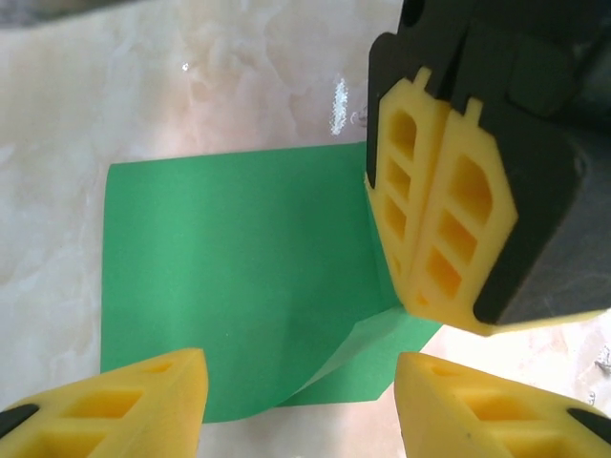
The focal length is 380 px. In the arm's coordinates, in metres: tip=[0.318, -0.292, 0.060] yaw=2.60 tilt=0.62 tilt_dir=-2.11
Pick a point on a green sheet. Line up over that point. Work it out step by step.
Green sheet: pixel (244, 258)
Spot straight below the gripper: (302, 346)
Offset right in the image ≈ -0.021 m
Offset up in the image ≈ 0.032 m
Image right, in the arm's axes = (cos(yaw), sin(yaw)) = (cos(2.60), sin(2.60)) = (-0.857, 0.516)
Image up, in the arm's axes = (-sin(yaw), cos(yaw)) = (-0.516, -0.857)
Move = offset right · image right + offset up · image up = -0.021 · (-0.857, 0.516) + 0.032 · (-0.516, -0.857) = (0.001, -0.038) m
Goal = tip + move = (0.318, -0.292) + (0.001, -0.038) = (0.319, -0.330) m
Distance to move = √(0.001² + (-0.038)²) = 0.038 m
Already lined up (within 0.02 m)? 0.038 ≥ 0.02, so no
